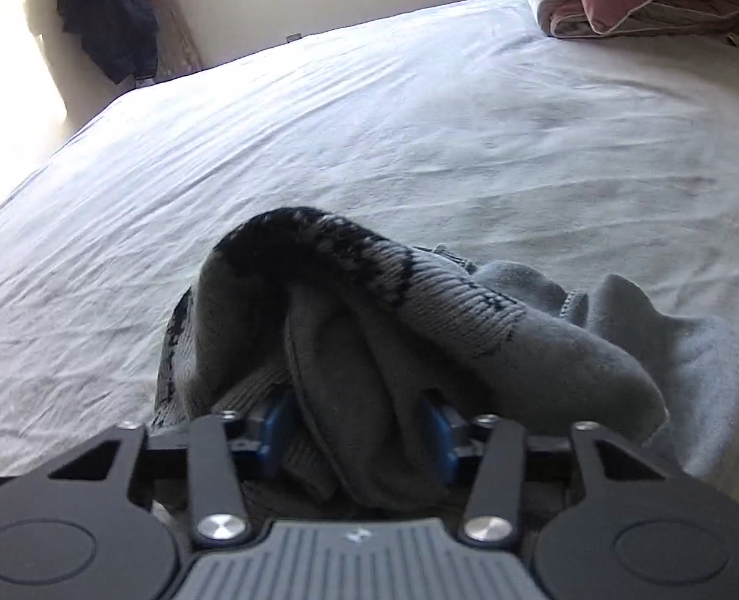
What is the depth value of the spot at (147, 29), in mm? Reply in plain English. From the lens, the spot at (147, 29) is about 1835 mm away.
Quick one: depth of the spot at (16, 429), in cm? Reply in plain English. Relative to the camera, the spot at (16, 429) sits at a depth of 29.3 cm.
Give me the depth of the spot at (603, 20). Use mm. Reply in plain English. The depth of the spot at (603, 20) is 518 mm.
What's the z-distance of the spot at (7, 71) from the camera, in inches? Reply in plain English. Measured from the camera, the spot at (7, 71) is 55.9 in away.
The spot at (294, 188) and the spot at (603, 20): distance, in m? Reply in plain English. Measured in 3D, the distance from the spot at (294, 188) to the spot at (603, 20) is 0.527 m.
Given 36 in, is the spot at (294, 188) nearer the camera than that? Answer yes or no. yes
